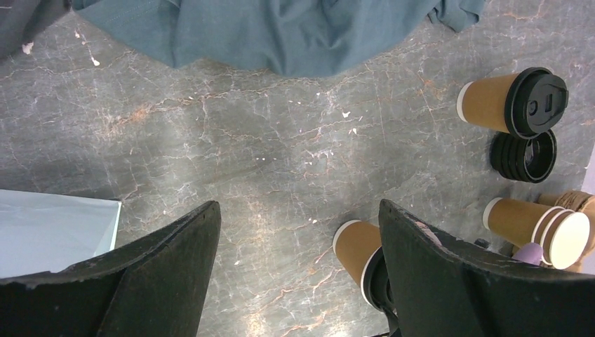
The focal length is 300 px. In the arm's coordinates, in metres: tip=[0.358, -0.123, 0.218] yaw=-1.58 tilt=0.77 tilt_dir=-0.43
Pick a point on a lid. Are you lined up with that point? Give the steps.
Lid: at (538, 93)
Spot straight below the gripper: (230, 153)
Gap right in the image ≈ 0.349 m
Gap up in the image ≈ 0.067 m
Image right, in the arm's axes = (cos(yaw), sin(yaw)) = (cos(-1.58), sin(-1.58)) = (-0.009, -1.000)
Image up, in the arm's axes = (-sin(yaw), cos(yaw)) = (1.000, -0.009)
Move = gap right × image right + gap up × image up = 0.349 × (-0.009, -1.000) + 0.067 × (1.000, -0.009) = (0.064, -0.350) m
New position = tip + move = (0.358, -0.123) + (0.064, -0.350) = (0.422, -0.473) m
Distance to move = √(0.064² + (-0.350)²) = 0.356 m
Lined up (within 0.02 m)? 0.356 ≥ 0.02, so no
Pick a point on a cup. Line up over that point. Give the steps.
Cup: at (513, 103)
Spot straight below the gripper: (230, 153)
Gap right in the image ≈ 0.323 m
Gap up in the image ≈ 0.055 m
Image right, in the arm's axes = (cos(yaw), sin(yaw)) = (cos(-1.58), sin(-1.58)) = (-0.009, -1.000)
Image up, in the arm's axes = (-sin(yaw), cos(yaw)) = (1.000, -0.009)
Move = gap right × image right + gap up × image up = 0.323 × (-0.009, -1.000) + 0.055 × (1.000, -0.009) = (0.052, -0.323) m
New position = tip + move = (0.358, -0.123) + (0.052, -0.323) = (0.410, -0.446) m
Distance to move = √(0.052² + (-0.323)²) = 0.327 m
Already lined up (within 0.02 m)? 0.327 ≥ 0.02, so no
